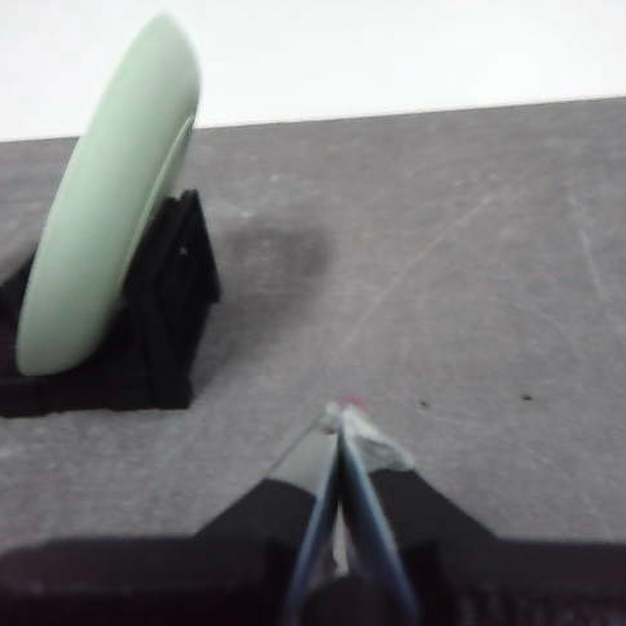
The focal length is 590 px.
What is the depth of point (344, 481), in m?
0.113
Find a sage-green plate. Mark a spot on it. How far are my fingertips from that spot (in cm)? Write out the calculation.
Where the fingertips would meet: pixel (340, 424), depth ≈ 13.4 cm
Sage-green plate: pixel (127, 159), depth ≈ 23.4 cm
Ahead = object depth - fingertip depth = 23.4 - 13.4 = 10.0 cm
Right of the fingertips ≈ -8.5 cm
Down from the fingertips ≈ -8.6 cm
Distance = √(ahead² + right² + down²) = √(10.0² + (-8.5)² + (-8.6)²) = 15.7 cm
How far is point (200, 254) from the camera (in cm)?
37.5
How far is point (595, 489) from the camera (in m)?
0.256
